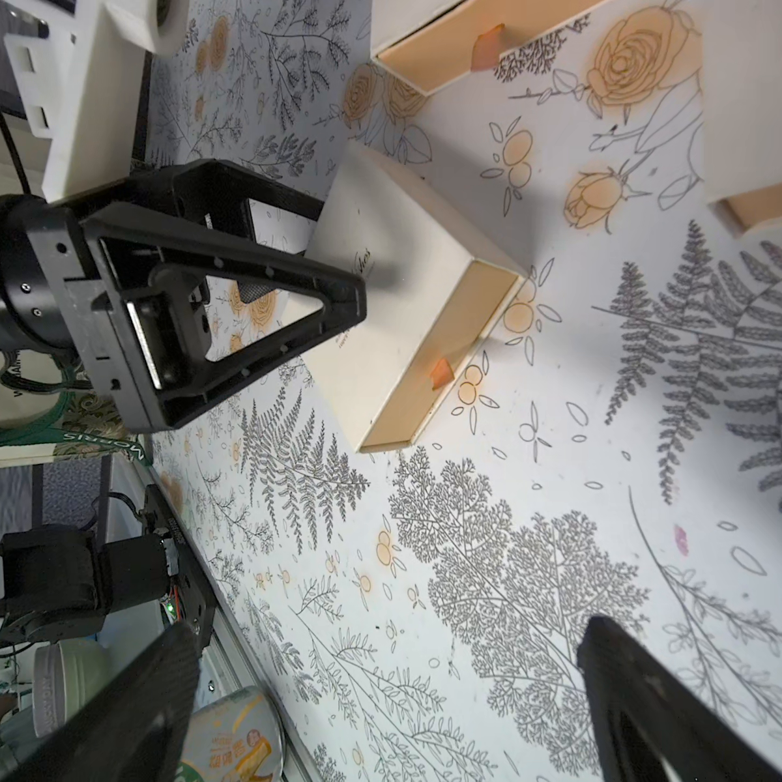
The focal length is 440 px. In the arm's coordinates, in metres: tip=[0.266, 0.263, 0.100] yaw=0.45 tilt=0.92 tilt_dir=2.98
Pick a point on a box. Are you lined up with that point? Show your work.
Box: at (443, 281)
Where the gripper would land, going straight down: (573, 551)
Offset right in the image ≈ -0.028 m
Offset up in the image ≈ 0.088 m
Image right, in the arm's axes = (cos(yaw), sin(yaw)) = (cos(0.45), sin(0.45)) = (0.900, 0.435)
Image up, in the arm's axes = (-sin(yaw), cos(yaw)) = (-0.435, 0.900)
Move = offset right × image right + offset up × image up = -0.028 × (0.900, 0.435) + 0.088 × (-0.435, 0.900) = (-0.063, 0.067) m
New position = tip + move = (0.266, 0.263) + (-0.063, 0.067) = (0.203, 0.330) m
Distance to move = √((-0.063)² + 0.067²) = 0.092 m
Lined up (within 0.02 m)? 0.092 ≥ 0.02, so no
